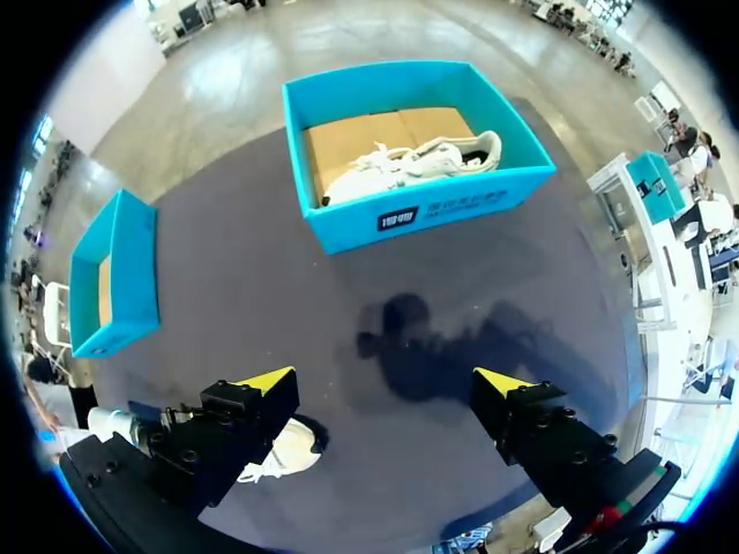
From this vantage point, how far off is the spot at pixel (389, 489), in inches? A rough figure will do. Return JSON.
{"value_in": 12}

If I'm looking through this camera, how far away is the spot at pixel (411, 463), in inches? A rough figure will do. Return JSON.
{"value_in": 13}

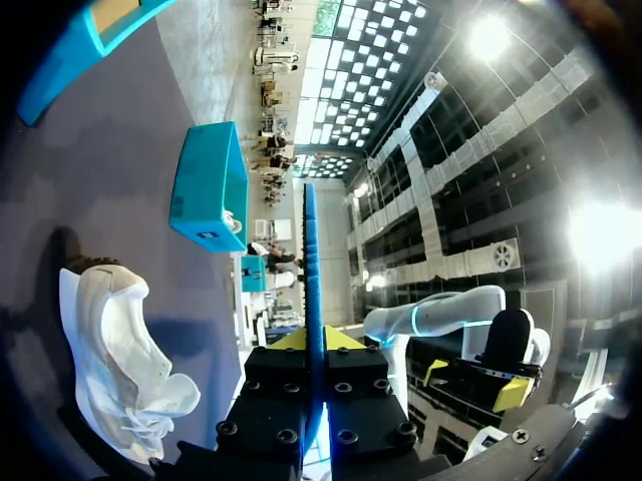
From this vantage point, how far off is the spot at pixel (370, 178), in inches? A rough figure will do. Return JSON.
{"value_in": 280}

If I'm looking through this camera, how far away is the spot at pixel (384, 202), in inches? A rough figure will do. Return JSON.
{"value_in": 253}

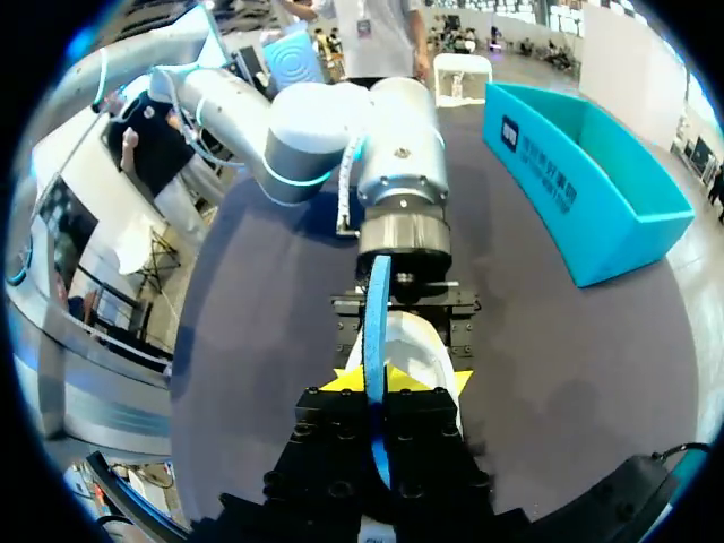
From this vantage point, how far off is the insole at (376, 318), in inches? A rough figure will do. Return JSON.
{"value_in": 4}

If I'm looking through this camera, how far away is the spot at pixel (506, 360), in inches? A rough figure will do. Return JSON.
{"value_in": 9}

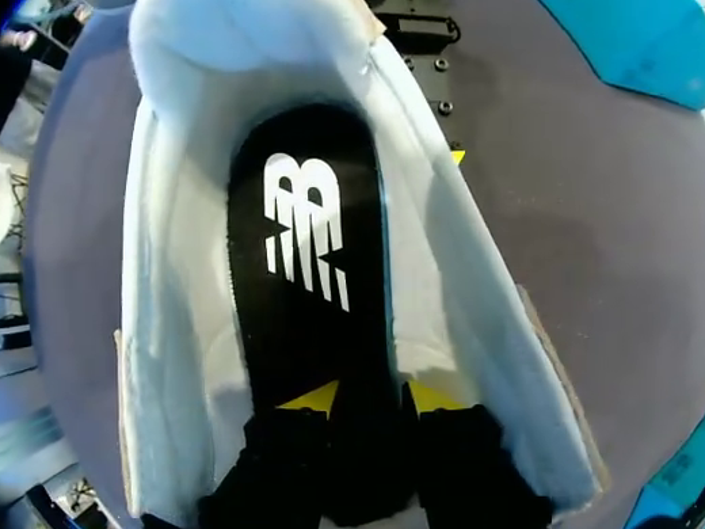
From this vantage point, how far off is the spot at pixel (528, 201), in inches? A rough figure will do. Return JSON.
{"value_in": 5}

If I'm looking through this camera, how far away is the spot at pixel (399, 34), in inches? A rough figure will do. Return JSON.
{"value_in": 3}

